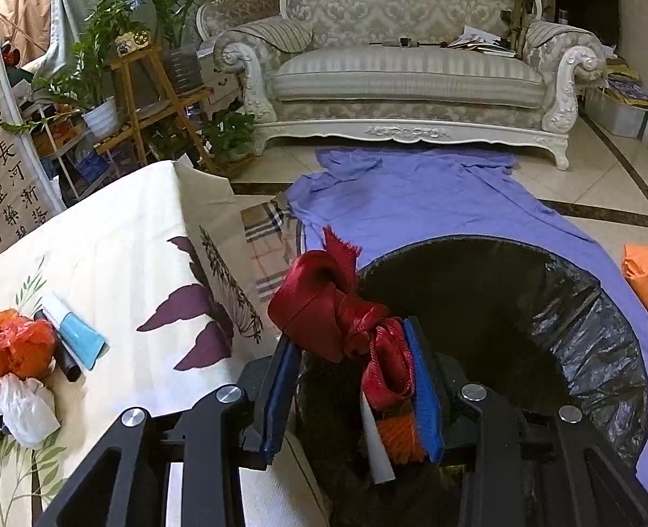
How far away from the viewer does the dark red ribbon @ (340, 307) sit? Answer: 10.8cm
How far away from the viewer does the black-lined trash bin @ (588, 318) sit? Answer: 21.5cm
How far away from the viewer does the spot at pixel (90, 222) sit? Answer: 28.7cm
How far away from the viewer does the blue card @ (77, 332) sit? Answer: 17.4cm
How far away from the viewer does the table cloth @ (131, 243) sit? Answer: 24.4cm
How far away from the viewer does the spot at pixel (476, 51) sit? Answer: 117.1cm
